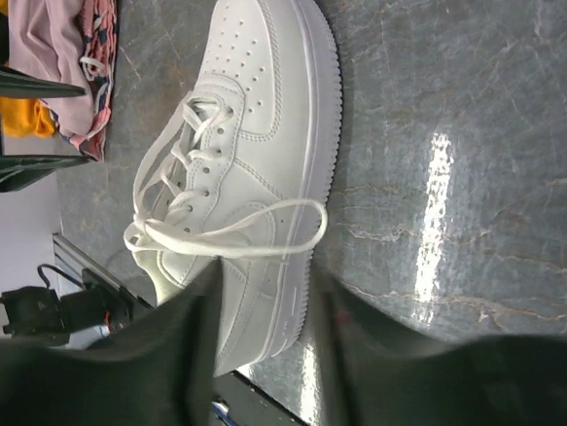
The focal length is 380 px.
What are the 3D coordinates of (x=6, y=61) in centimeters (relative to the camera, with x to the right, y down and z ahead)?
(-43.9, -24.0, 58.4)

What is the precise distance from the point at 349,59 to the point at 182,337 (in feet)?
0.714

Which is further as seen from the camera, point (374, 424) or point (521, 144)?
point (521, 144)

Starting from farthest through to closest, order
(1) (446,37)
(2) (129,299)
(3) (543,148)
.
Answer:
(2) (129,299) → (1) (446,37) → (3) (543,148)

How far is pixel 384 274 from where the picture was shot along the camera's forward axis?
0.815 ft

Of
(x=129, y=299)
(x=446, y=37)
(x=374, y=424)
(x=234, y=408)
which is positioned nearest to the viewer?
(x=374, y=424)

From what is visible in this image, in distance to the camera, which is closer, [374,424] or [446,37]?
[374,424]

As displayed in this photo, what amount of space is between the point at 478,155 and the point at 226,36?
0.535ft

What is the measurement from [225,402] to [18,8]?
576 millimetres

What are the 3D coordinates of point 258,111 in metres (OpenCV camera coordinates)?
(-0.015, -0.062, 0.231)

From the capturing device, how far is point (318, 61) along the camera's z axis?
0.771 ft

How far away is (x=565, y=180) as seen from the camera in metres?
0.175

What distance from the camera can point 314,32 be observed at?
235 mm

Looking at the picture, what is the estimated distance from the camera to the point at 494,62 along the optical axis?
0.618ft

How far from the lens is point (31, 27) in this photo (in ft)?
1.634

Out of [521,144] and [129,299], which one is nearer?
[521,144]

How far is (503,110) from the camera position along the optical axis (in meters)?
0.188

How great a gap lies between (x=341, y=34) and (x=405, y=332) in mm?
217

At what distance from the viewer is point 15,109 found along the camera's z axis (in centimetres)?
63.5

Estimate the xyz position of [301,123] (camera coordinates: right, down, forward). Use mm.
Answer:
(11, -55, 235)

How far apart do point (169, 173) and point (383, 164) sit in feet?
0.440

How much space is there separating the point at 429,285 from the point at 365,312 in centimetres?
15.2

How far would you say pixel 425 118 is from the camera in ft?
0.709
